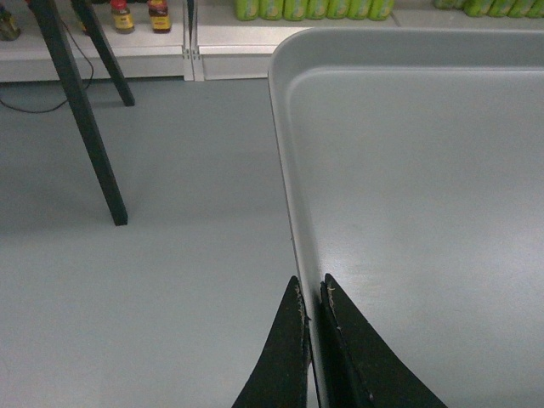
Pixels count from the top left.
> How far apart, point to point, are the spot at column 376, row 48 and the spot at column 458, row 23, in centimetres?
176.3 centimetres
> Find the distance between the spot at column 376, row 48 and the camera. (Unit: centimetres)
15.7 centimetres
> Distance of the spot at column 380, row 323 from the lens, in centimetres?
10.0 centimetres
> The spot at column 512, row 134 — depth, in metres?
0.152 metres
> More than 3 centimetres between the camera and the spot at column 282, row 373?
yes
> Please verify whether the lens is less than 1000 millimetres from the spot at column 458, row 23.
no
